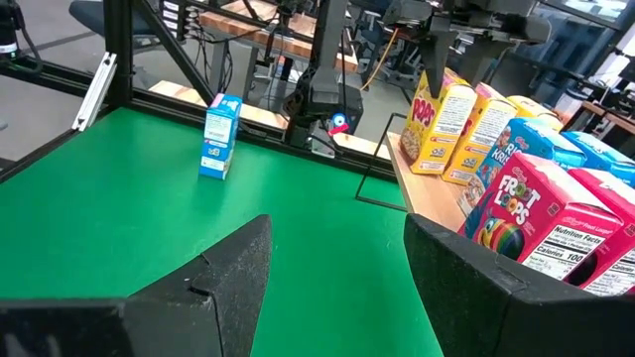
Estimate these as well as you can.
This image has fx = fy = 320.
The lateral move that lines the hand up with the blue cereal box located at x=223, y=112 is 14.7 centimetres left.
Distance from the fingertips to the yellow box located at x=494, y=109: 36.5 centimetres.
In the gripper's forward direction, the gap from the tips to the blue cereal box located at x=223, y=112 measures 38.7 centimetres.
